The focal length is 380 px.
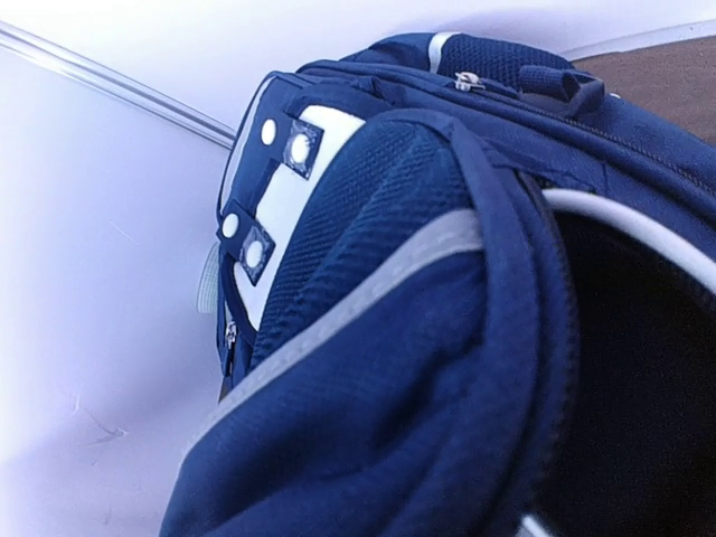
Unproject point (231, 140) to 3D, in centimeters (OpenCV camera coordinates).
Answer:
(-22.7, -21.6, 60.0)

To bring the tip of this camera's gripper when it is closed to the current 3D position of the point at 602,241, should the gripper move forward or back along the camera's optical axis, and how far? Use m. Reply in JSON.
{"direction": "back", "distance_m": 0.030}

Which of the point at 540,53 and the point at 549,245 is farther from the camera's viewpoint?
the point at 540,53

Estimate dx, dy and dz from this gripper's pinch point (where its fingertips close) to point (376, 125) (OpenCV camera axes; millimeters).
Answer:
(2, -97, 19)

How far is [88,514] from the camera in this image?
0.402m

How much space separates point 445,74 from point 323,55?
249 mm

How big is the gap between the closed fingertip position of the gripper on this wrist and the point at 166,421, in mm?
565

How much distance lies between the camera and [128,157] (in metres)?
0.500

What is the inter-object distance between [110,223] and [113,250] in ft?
0.135

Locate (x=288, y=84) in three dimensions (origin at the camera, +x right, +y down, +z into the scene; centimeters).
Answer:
(-4.5, -10.9, 20.7)

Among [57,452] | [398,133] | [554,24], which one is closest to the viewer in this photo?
[398,133]

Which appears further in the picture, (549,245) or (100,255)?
(100,255)

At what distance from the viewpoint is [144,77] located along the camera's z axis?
0.470 metres

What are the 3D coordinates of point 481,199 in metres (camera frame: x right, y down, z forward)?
(0.022, -0.012, 0.066)

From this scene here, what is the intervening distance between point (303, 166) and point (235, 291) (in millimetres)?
77

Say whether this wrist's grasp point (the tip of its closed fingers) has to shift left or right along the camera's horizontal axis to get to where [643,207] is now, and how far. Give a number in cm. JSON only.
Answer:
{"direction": "right", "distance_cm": 5.9}

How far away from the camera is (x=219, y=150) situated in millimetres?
611

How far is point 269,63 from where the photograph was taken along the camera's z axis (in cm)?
41.2

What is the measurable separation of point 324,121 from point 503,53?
0.339ft

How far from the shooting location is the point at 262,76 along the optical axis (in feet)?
1.449

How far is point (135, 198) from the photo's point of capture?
0.511m

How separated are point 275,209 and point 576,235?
153 millimetres

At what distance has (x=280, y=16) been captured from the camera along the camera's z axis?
33.2 centimetres

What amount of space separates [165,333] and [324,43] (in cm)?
47.3

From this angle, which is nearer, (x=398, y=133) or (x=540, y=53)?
(x=398, y=133)

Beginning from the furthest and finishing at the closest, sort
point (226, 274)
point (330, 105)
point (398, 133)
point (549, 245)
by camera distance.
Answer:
point (226, 274), point (330, 105), point (398, 133), point (549, 245)

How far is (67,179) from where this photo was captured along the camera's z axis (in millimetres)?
433
